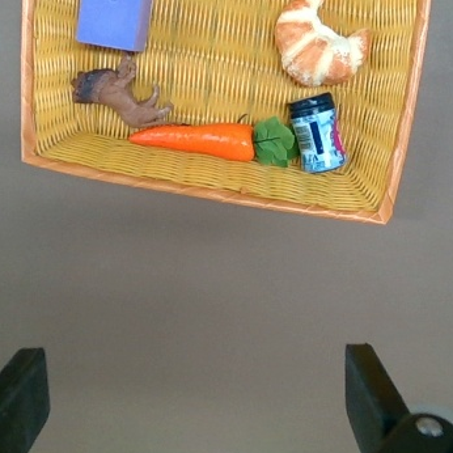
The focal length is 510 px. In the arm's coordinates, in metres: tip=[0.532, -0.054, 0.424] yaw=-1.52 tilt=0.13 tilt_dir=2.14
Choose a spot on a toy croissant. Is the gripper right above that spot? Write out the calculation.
Toy croissant: pixel (321, 58)
Spot straight below the gripper: (259, 158)
Gap right in the picture ≈ 0.063 m
Gap up in the picture ≈ 0.105 m
Picture right, in the arm's axes = (cos(yaw), sin(yaw)) = (cos(-1.52), sin(-1.52)) = (0.051, -0.999)
Picture up, in the arm's axes = (-sin(yaw), cos(yaw)) = (0.999, 0.051)
Move = gap right * picture right + gap up * picture up = 0.063 * (0.051, -0.999) + 0.105 * (0.999, 0.051) = (0.108, -0.058) m
New position = tip + move = (0.532, -0.054) + (0.108, -0.058) = (0.640, -0.112) m
Length of the move = sqrt(0.108^2 + (-0.058)^2) = 0.123 m
Lined up (within 0.02 m)? 0.123 >= 0.02, so no
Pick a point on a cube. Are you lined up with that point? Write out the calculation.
Cube: pixel (114, 12)
Spot straight below the gripper: (259, 158)
Gap right in the picture ≈ -0.142 m
Gap up in the picture ≈ 0.152 m
Picture right, in the arm's axes = (cos(yaw), sin(yaw)) = (cos(-1.52), sin(-1.52)) = (0.051, -0.999)
Picture up, in the arm's axes = (-sin(yaw), cos(yaw)) = (0.999, 0.051)
Move = gap right * picture right + gap up * picture up = -0.142 * (0.051, -0.999) + 0.152 * (0.999, 0.051) = (0.145, 0.150) m
New position = tip + move = (0.532, -0.054) + (0.145, 0.150) = (0.677, 0.096) m
Length of the move = sqrt(0.145^2 + 0.150^2) = 0.209 m
Lined up (within 0.02 m)? 0.209 >= 0.02, so no
